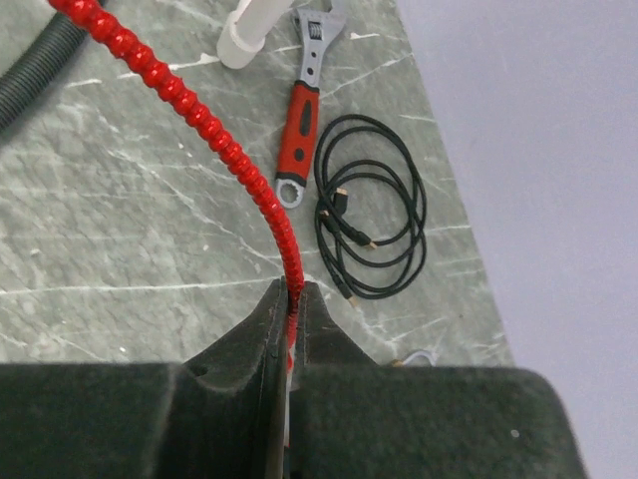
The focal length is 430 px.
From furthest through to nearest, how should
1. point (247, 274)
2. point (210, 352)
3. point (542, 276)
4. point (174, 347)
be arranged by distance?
point (542, 276) → point (247, 274) → point (174, 347) → point (210, 352)

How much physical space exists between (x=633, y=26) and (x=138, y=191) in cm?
46.6

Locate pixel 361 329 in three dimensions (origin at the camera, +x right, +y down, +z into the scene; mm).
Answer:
(46, 99, 478)

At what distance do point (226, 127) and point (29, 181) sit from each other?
17.2 cm

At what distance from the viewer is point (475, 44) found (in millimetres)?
508

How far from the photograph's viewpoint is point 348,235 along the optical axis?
46.9 cm

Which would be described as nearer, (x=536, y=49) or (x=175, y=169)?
(x=175, y=169)

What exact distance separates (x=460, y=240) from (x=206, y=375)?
1.813 feet

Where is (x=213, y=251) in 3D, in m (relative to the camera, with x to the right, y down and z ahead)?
(-0.096, 0.011, 0.393)

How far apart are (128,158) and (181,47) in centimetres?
11.9

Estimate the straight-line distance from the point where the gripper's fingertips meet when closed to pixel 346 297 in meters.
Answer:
0.315

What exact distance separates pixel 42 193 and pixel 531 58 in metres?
0.491

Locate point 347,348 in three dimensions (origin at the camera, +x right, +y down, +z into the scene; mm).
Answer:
(6, 22, 88)

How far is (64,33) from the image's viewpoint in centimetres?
32.1

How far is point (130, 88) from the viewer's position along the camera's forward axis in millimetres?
365

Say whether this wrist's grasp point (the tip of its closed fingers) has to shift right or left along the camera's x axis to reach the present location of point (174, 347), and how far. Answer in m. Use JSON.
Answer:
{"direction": "left", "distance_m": 0.115}

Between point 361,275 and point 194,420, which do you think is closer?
point 194,420

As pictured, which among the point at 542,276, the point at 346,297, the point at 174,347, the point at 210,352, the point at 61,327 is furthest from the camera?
the point at 542,276

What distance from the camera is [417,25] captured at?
1.813ft

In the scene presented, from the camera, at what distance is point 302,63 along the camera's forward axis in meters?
0.457

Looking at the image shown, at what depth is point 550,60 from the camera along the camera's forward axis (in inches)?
17.88

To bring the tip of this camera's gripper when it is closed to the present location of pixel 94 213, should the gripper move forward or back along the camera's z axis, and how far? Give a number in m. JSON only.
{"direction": "forward", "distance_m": 0.192}

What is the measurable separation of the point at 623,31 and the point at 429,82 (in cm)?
21.8

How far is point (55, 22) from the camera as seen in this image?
319 mm

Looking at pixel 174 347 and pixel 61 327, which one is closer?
pixel 61 327

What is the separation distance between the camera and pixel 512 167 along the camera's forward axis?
526mm

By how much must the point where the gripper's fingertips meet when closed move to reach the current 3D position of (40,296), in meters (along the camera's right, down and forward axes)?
(-0.199, 0.025, 0.167)
